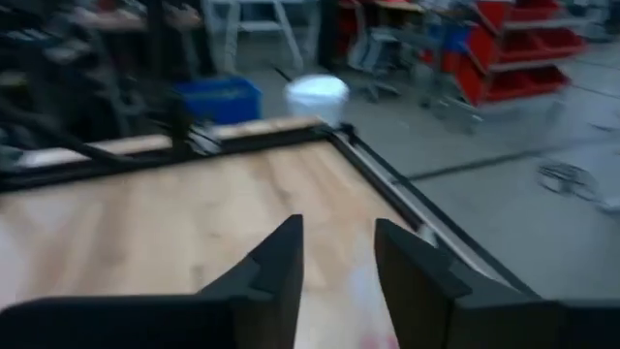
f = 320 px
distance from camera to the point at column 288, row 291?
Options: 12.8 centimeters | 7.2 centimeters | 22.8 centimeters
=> 7.2 centimeters
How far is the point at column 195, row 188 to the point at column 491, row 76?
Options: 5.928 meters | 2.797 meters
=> 2.797 meters
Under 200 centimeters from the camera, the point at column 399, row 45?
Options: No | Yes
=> No
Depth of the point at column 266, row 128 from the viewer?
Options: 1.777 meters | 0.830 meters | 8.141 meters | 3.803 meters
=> 0.830 meters
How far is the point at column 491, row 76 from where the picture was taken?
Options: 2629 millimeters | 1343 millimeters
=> 2629 millimeters
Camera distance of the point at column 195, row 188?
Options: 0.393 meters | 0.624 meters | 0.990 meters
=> 0.624 meters
